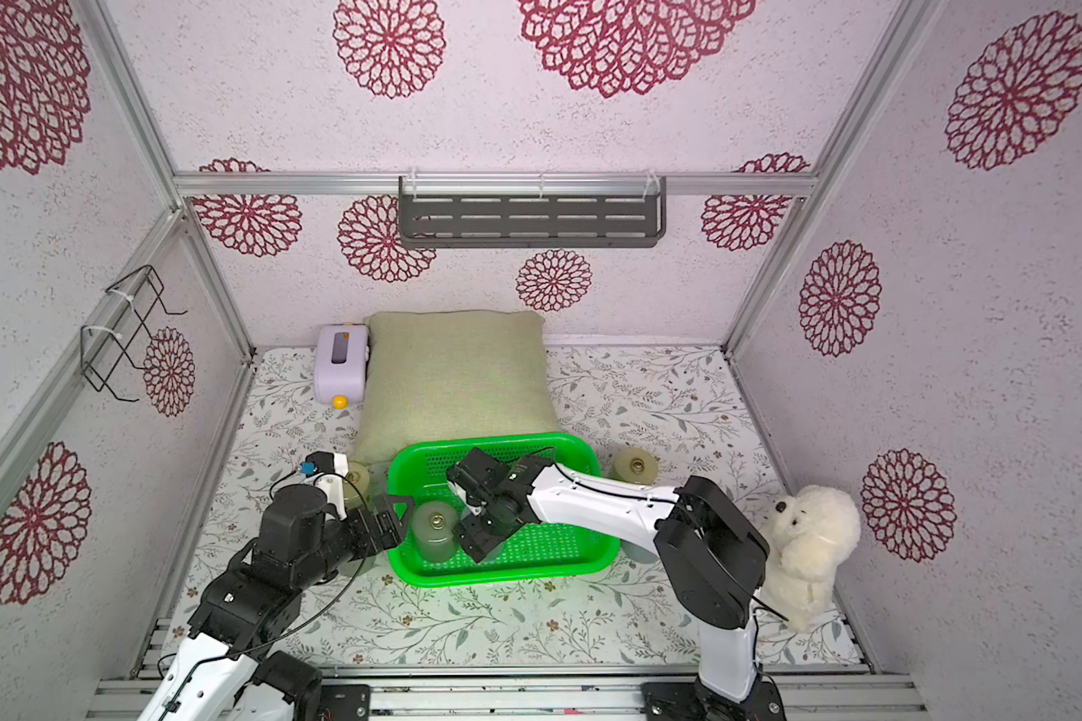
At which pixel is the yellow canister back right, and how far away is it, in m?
(635, 465), 0.922 m
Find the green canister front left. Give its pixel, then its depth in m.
(434, 524), 0.848 m
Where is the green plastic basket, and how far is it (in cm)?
(417, 468), 93.8 cm
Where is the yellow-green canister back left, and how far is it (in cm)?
(358, 478), 90.6 cm
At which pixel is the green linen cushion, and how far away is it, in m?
(457, 373), 1.039 m
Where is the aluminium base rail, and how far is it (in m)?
(825, 708), 0.773 m
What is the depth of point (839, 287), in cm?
93.5
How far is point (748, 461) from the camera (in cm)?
104.4
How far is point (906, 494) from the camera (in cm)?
79.6
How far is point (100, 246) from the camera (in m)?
0.788
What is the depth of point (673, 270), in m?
1.139
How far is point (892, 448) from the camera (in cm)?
82.3
